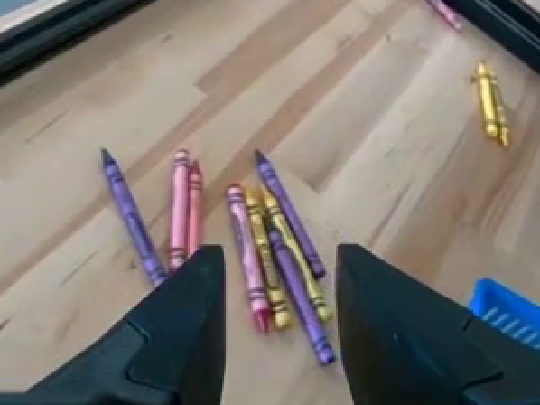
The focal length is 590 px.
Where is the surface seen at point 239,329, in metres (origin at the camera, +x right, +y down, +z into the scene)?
(-0.017, 0.067, 0.313)

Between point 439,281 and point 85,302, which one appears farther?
point 439,281

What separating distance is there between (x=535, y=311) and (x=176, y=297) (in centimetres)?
29.7

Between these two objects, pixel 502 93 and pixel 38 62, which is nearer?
pixel 38 62

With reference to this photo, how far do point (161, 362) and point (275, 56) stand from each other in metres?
0.406

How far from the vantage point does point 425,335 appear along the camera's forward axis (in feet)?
0.239

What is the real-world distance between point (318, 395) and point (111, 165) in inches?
6.60

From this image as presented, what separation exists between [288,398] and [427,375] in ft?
0.814

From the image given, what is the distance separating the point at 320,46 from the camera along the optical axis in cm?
47.9

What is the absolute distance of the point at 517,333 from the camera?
339mm

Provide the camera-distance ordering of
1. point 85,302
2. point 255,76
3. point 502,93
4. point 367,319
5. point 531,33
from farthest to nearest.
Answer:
1. point 531,33
2. point 502,93
3. point 255,76
4. point 85,302
5. point 367,319

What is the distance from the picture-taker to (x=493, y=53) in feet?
1.937

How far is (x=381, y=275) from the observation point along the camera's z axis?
9.3 cm

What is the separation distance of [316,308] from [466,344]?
0.874 feet

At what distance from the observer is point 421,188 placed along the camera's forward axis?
435 mm

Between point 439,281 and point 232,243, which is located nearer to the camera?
point 232,243

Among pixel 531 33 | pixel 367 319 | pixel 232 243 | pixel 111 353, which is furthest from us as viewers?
pixel 531 33

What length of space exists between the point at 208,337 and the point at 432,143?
42.0cm

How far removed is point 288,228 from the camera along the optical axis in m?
0.354

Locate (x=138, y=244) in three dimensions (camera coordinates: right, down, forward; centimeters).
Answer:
(-7.1, 2.2, 30.9)

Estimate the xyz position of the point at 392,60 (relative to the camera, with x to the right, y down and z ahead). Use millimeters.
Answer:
(105, -123, 510)

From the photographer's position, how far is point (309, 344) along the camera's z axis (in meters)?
0.327

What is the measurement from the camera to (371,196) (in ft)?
1.344
